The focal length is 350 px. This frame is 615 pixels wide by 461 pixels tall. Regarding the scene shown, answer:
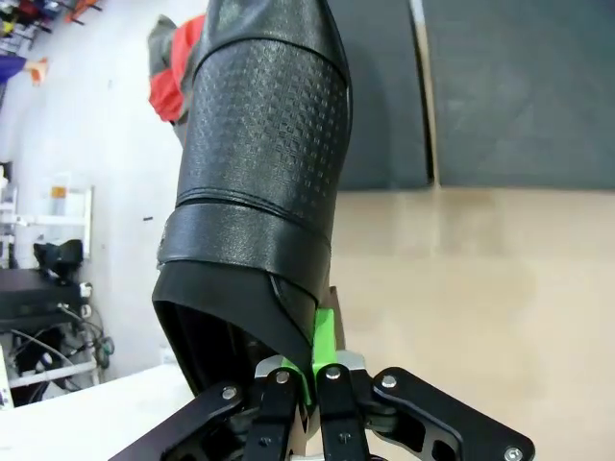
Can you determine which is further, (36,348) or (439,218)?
(36,348)

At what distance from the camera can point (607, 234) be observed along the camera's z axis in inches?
10.74

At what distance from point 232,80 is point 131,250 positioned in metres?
2.113

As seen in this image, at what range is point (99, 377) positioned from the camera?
2158mm

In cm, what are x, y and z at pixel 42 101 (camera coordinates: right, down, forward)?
(-289.4, -147.7, 280.7)

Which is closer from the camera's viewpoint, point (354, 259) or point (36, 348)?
point (354, 259)

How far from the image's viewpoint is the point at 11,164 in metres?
3.218

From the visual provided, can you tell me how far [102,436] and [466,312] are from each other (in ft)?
4.052

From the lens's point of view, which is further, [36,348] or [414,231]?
[36,348]

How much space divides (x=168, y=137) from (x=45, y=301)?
136.0 cm

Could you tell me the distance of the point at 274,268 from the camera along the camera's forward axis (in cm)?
11.7

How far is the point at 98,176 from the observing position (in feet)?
7.037

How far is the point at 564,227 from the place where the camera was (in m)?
0.296

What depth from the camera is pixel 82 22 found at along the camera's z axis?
8.349 feet

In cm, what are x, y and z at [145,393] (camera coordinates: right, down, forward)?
(-73.8, 71.2, 135.6)

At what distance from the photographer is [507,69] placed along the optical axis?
9.64 inches

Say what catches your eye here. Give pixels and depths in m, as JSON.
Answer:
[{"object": "black leather shoe", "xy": [260, 183], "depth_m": 0.121}, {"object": "stand", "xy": [518, 96], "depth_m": 0.248}]

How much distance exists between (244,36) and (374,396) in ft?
0.467
